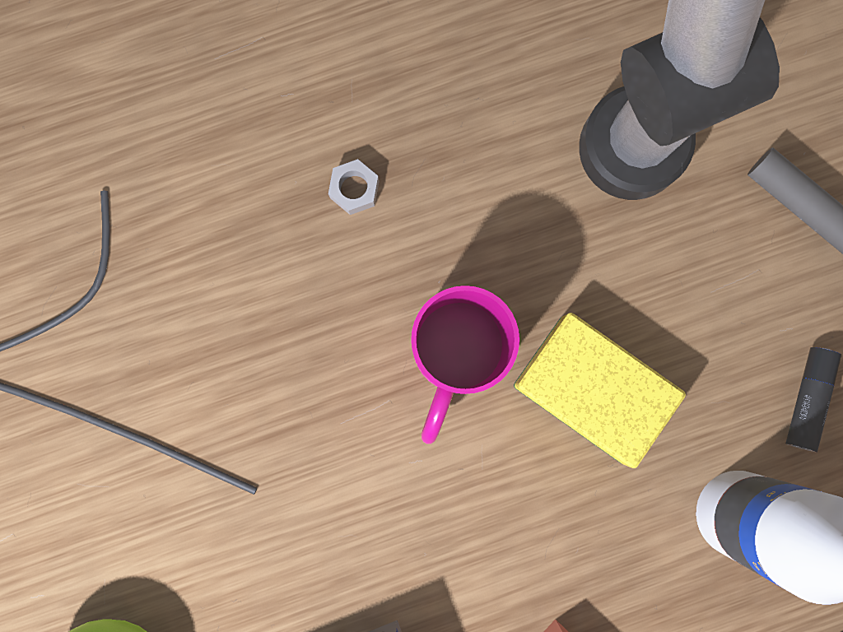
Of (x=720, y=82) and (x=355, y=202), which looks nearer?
(x=720, y=82)

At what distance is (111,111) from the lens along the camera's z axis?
0.67 meters

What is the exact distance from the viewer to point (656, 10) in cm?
67.4

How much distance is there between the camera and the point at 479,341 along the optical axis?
2.140 ft

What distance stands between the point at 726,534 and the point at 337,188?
34.4cm

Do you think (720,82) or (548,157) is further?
(548,157)

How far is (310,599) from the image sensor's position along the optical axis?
64.3cm

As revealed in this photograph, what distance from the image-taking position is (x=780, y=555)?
502 millimetres

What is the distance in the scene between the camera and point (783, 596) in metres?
0.64

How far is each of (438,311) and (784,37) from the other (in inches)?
12.66

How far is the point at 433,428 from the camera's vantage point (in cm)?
57.6

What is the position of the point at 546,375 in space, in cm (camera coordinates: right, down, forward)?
(8.3, 4.0, 61.8)

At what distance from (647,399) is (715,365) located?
0.07 meters

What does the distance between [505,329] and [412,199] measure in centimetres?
12.2

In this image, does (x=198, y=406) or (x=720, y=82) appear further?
(x=198, y=406)

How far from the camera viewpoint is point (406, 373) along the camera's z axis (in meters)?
0.66

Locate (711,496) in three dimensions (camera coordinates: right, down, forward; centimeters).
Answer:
(19.6, 12.2, 62.5)
